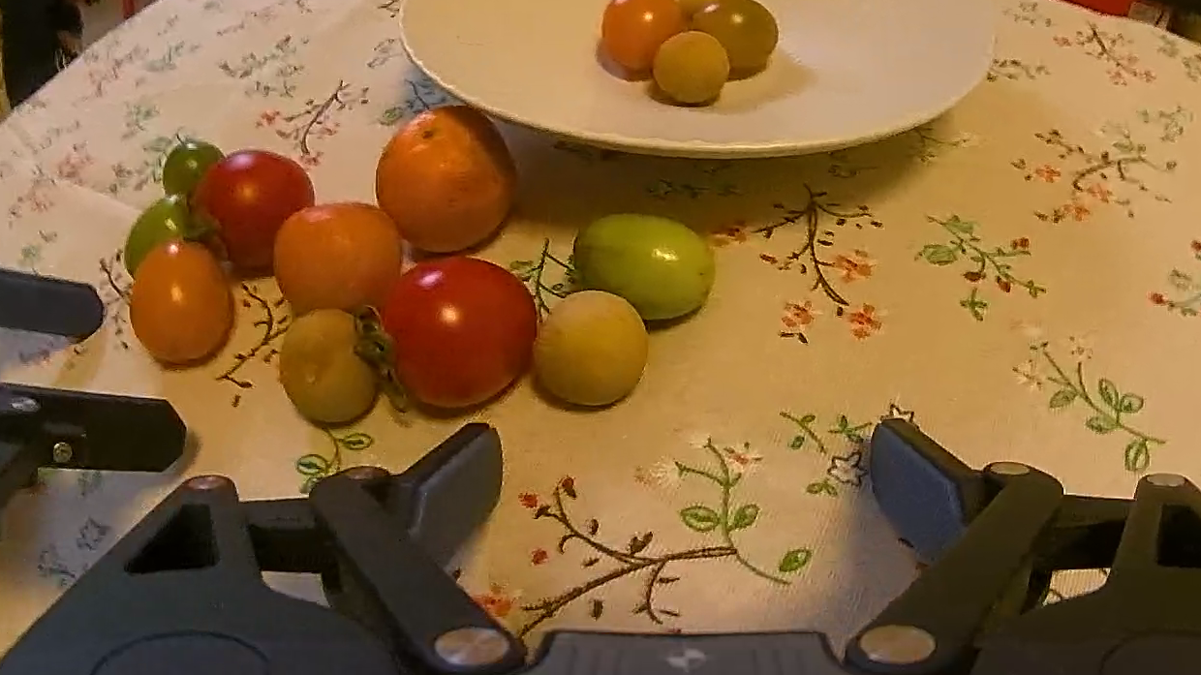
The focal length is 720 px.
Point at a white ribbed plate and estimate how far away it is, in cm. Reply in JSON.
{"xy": [884, 36], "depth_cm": 25.4}
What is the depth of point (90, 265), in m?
0.206
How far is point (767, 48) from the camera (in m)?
0.254
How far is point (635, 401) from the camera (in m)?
0.168
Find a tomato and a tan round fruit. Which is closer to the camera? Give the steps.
Tomato: at (459, 320), depth ~ 15.4 cm
Tan round fruit: at (691, 71), depth ~ 23.7 cm
Compare the depths: 15.4 < 23.7
Closer: tomato
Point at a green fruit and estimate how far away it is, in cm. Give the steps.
Pixel: (653, 262)
Edges: (583, 230), (707, 295)
Size in the image = sqrt((707 - 583)**2 + (295 - 230)**2) = 140 px
Physical size ~ 3.5 cm
Depth = focal length * physical size / size in the image = 720 * 3.5 / 140 = 18.0 cm
